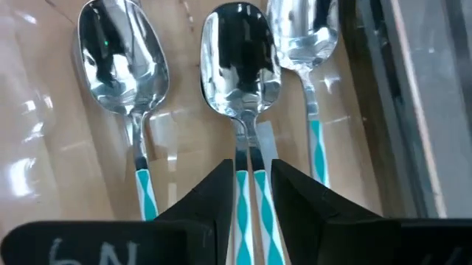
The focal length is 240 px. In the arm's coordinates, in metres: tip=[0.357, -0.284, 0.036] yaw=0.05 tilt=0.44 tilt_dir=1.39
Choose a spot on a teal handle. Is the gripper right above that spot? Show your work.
Teal handle: at (148, 205)
Where the gripper would land: (252, 168)
Error right in the image ≈ -0.053 m
Error up in the image ≈ -0.019 m
Image right, in the arm's axes = (cos(yaw), sin(yaw)) = (cos(0.05), sin(0.05)) = (0.999, 0.050)
Image up, in the arm's axes = (-sin(yaw), cos(yaw)) = (-0.050, 0.999)
Move = error right · image right + error up · image up = -0.053 · (0.999, 0.050) + (-0.019) · (-0.050, 0.999) = (-0.052, -0.022) m
New position = tip + move = (0.357, -0.284) + (-0.052, -0.022) = (0.305, -0.306) m
Distance to move = √((-0.052)² + (-0.022)²) = 0.056 m
Lined up (within 0.02 m)? 0.056 ≥ 0.02, so no
